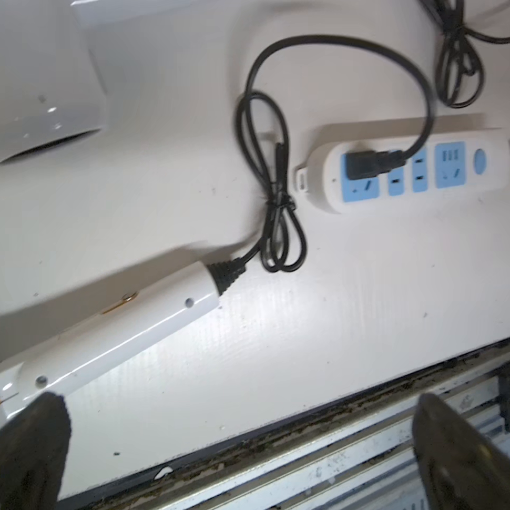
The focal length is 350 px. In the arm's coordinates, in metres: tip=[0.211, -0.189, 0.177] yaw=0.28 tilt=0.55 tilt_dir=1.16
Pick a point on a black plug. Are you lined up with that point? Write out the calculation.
Black plug: pixel (365, 163)
Going straight down, the gripper lands at: (159, 287)
Offset right in the picture ≈ 0.145 m
Offset up in the picture ≈ 0.075 m
Picture right, in the arm's axes = (cos(yaw), sin(yaw)) = (cos(0.28), sin(0.28)) = (0.961, 0.276)
Picture up, in the arm's axes = (-sin(yaw), cos(yaw)) = (-0.276, 0.961)
Move = offset right * picture right + offset up * picture up = 0.145 * (0.961, 0.276) + 0.075 * (-0.276, 0.961) = (0.119, 0.112) m
Target = tip + move = (0.211, -0.189) + (0.119, 0.112) = (0.330, -0.077) m
Length of the move = sqrt(0.119^2 + 0.112^2) = 0.163 m
Lined up (within 0.02 m)? 0.163 >= 0.02, so no
